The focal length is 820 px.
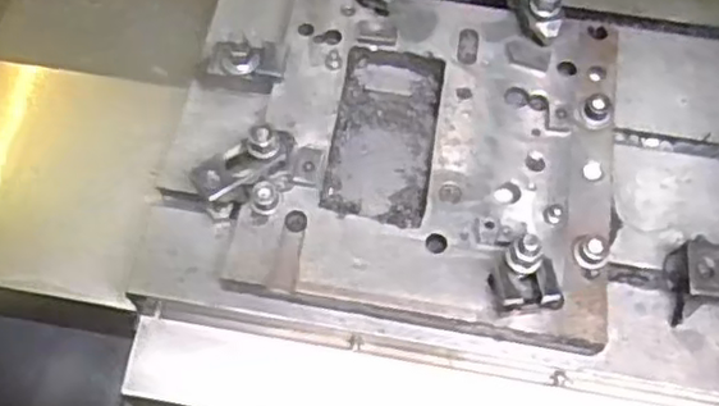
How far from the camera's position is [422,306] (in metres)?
0.73

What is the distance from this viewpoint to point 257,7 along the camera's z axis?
35.91 inches

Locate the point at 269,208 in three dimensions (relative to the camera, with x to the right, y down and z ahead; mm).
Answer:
(-84, 5, 764)

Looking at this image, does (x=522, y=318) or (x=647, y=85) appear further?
(x=647, y=85)

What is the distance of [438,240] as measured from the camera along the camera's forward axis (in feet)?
2.49

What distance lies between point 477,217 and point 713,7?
37.3cm

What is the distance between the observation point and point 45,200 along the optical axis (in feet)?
2.88

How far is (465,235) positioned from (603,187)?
14.5 centimetres

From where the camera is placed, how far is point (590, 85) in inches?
32.88

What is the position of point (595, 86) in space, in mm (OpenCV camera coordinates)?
(240, -118, 835)

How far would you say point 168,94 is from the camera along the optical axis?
901 mm

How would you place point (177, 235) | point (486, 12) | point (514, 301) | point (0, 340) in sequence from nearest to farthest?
point (514, 301) < point (177, 235) < point (486, 12) < point (0, 340)

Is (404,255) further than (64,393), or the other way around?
(64,393)

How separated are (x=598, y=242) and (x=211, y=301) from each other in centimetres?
35.5

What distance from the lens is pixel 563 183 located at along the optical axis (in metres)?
0.78

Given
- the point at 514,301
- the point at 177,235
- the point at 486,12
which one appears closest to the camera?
the point at 514,301

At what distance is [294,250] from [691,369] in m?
0.37

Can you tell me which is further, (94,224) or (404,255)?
(94,224)

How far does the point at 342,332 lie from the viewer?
77.5cm

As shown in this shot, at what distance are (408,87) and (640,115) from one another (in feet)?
0.80

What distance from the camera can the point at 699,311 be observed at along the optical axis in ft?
2.50

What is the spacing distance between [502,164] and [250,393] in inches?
14.06

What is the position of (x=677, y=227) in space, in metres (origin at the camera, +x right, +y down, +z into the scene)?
(0.305, 0.023, 0.793)
